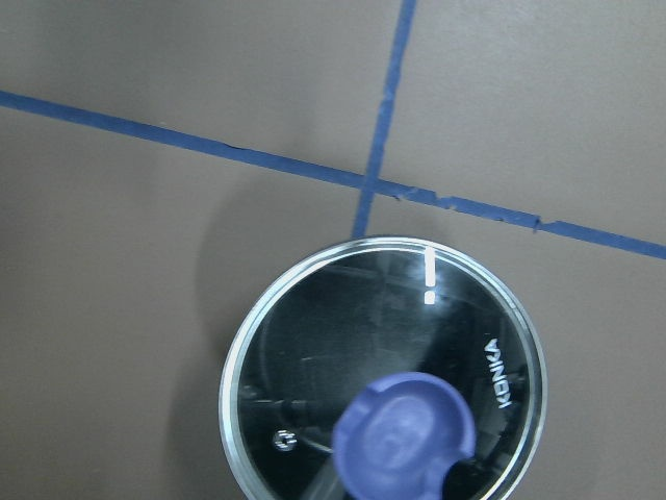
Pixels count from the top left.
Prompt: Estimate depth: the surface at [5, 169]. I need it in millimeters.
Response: 322 millimeters.

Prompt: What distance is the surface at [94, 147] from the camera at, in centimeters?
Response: 32.6 centimeters.

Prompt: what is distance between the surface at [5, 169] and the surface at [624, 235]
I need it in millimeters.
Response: 440 millimeters.

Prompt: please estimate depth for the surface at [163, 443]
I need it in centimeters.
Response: 34.2 centimeters.

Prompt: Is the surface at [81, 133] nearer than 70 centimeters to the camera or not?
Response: Yep.

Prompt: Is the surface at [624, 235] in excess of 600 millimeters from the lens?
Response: Nope.

